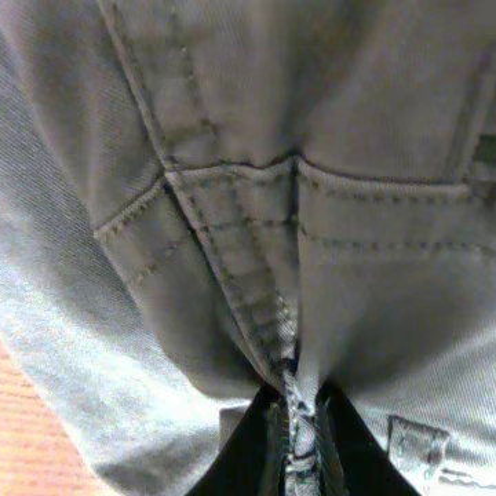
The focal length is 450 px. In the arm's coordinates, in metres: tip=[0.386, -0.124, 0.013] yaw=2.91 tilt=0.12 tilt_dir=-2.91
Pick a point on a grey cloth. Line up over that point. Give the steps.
Grey cloth: pixel (385, 197)
Where the gripper would land: (293, 385)
Offset right in the image ≈ 0.018 m
Offset up in the image ≈ 0.043 m
Image right, in the arm's axes = (cos(yaw), sin(yaw)) = (cos(2.91), sin(2.91)) = (-0.973, 0.230)
Image up, in the arm's axes = (-sin(yaw), cos(yaw)) = (-0.230, -0.973)
Move = offset right × image right + offset up × image up = 0.018 × (-0.973, 0.230) + 0.043 × (-0.230, -0.973) = (-0.027, -0.038) m
Goal = tip + move = (0.386, -0.124) + (-0.027, -0.038) = (0.359, -0.162) m
Length of the move = √((-0.027)² + (-0.038)²) = 0.047 m
Lined up to begin with (within 0.02 m)? 0.047 ≥ 0.02, so no
